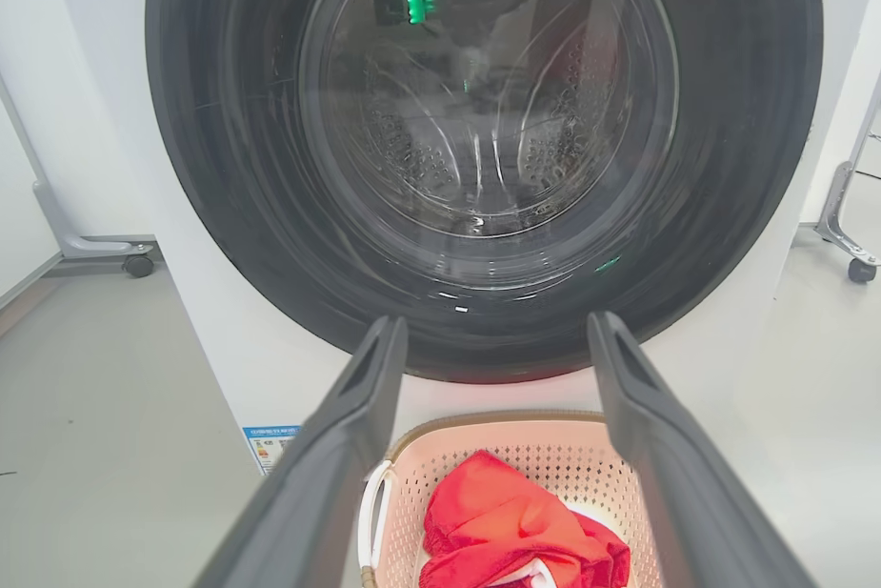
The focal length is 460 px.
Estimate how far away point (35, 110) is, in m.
0.778
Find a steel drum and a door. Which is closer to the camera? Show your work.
Steel drum: at (470, 149), depth ≈ 41.6 cm
Door: at (737, 102), depth ≈ 32.9 cm
Depths: 32.9 < 41.6
Closer to the camera: door
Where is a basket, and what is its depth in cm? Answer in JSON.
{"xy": [498, 416], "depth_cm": 49.8}
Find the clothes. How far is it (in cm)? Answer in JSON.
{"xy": [498, 531], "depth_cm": 41.2}
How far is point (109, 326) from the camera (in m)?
0.861
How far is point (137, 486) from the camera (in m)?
0.572
